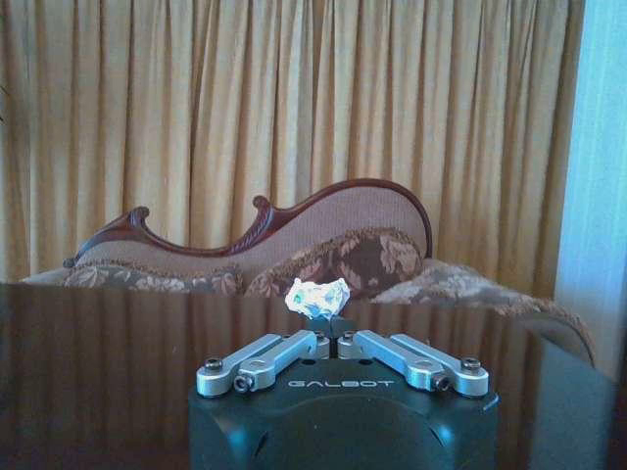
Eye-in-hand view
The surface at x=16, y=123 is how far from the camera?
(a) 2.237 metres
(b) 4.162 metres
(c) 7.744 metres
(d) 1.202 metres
(a)
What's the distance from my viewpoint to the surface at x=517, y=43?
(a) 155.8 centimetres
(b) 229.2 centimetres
(b)
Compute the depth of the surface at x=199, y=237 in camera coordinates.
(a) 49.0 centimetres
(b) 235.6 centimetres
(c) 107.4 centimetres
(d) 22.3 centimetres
(b)
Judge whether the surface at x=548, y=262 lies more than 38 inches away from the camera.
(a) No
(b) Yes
(b)
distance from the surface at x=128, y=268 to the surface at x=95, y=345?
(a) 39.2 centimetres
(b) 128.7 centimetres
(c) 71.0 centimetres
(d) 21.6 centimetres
(b)
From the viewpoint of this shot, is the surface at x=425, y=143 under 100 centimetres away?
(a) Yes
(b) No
(b)
